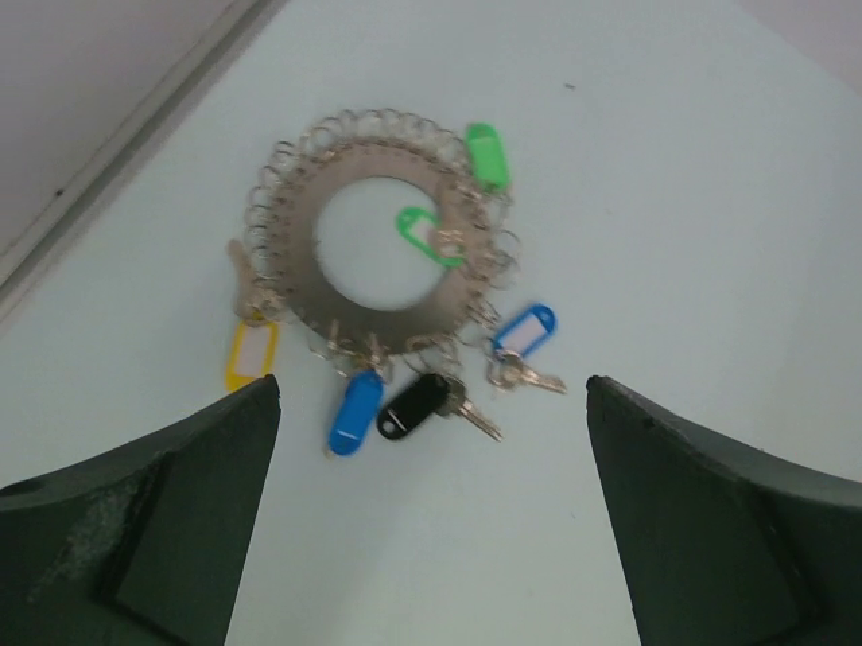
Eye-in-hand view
Aligning the TCP with the black-tagged key requires a shift to the left.
The gap from the gripper tips to the green tag seen at x=482, y=141 is around 244 mm.
Ignoring sideways offset, the black-tagged key is ahead of the fingertips along the gripper's pointing direction by 78 mm.
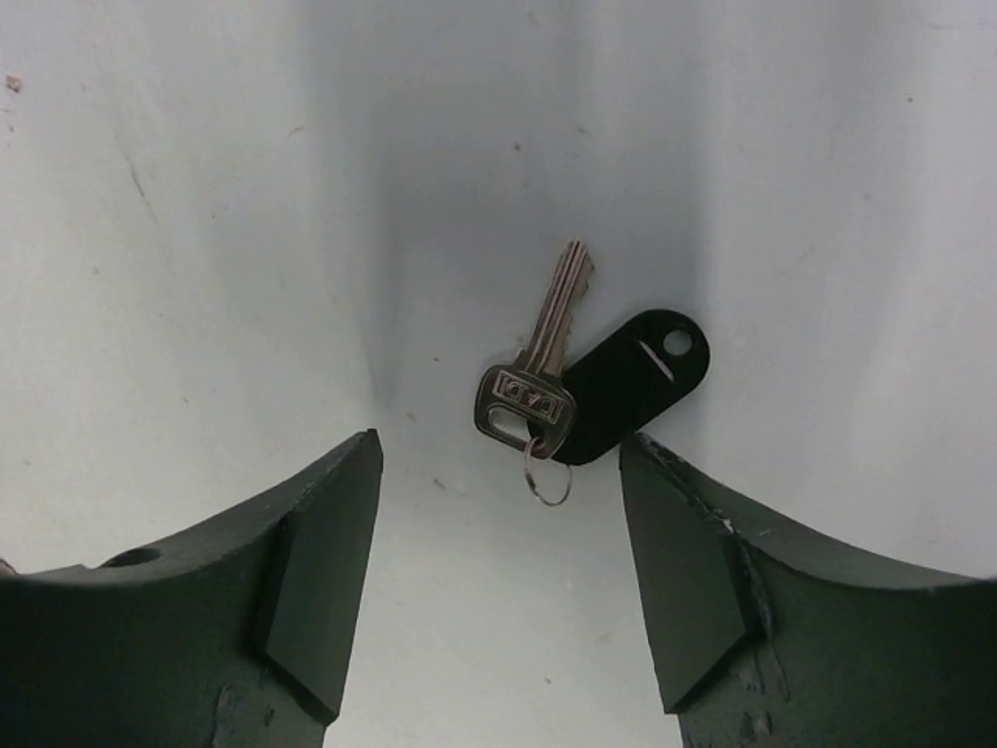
Aligning the TCP with the black tag requires a shift to the right.
The gap from the gripper tips to the small key seen at x=524, y=388 is around 16 mm.
Ignoring sideways offset, the black tag is ahead of the fingertips along the gripper's pointing direction by 12 mm.
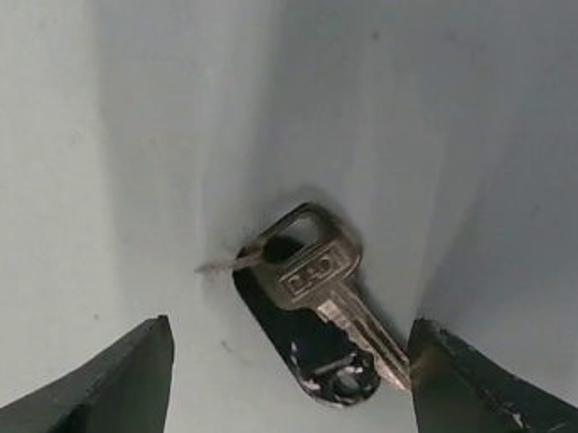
The gap from the gripper tips to the silver key seen at x=315, y=278 is around 13 mm.
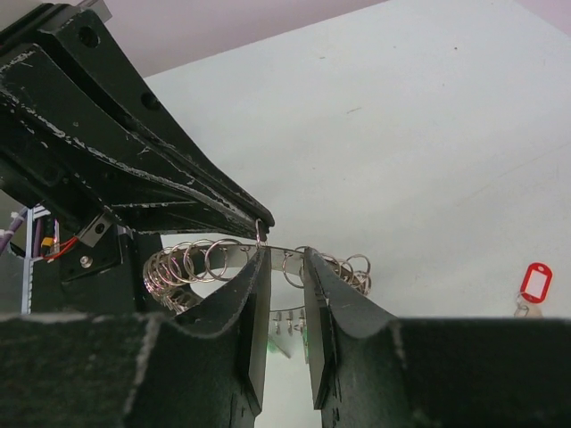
The gap from the gripper tips to the red tag is around 332 mm.
